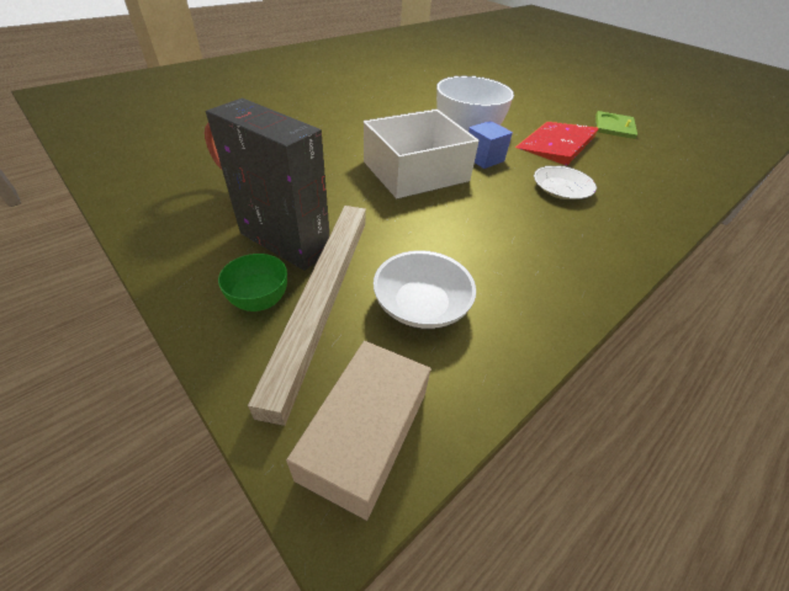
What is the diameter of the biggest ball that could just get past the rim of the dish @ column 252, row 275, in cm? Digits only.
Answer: 6
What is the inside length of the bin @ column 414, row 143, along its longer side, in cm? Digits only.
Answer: 12
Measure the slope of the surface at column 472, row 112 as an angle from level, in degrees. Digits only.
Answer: 84
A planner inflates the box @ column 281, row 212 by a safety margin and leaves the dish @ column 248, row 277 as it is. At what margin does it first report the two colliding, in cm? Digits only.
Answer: 2
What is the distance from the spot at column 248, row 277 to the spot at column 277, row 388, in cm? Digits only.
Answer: 16
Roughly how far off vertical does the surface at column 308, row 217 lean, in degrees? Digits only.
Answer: 0
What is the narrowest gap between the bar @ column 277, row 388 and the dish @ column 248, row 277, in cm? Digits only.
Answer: 2
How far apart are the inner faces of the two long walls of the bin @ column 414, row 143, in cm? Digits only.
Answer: 11
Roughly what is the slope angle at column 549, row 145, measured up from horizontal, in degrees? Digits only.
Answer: 10
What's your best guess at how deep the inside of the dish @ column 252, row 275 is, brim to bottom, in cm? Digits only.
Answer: 2
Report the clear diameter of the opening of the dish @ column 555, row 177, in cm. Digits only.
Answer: 9
